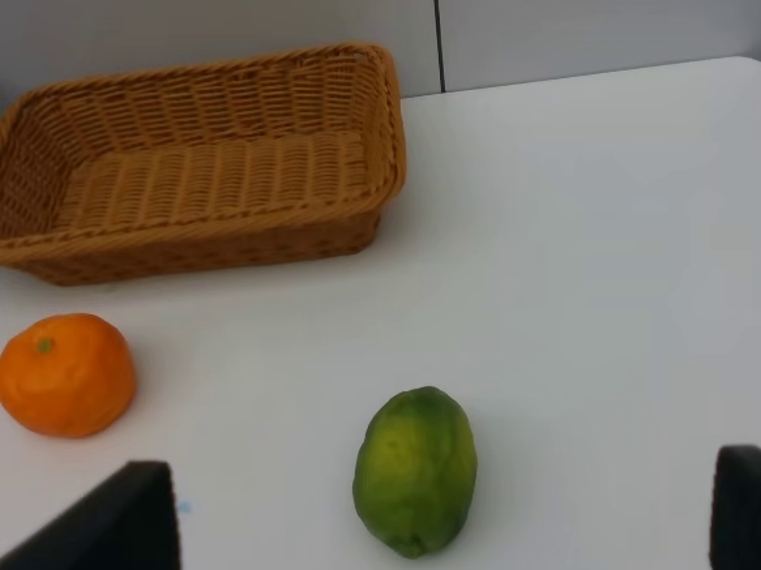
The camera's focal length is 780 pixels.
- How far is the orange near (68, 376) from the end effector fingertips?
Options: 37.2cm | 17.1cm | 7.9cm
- 37.2cm
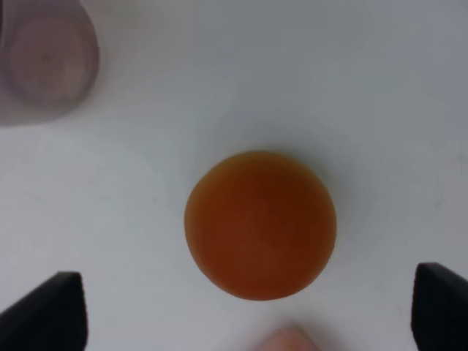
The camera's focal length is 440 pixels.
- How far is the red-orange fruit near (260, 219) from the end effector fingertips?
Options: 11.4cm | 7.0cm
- 7.0cm
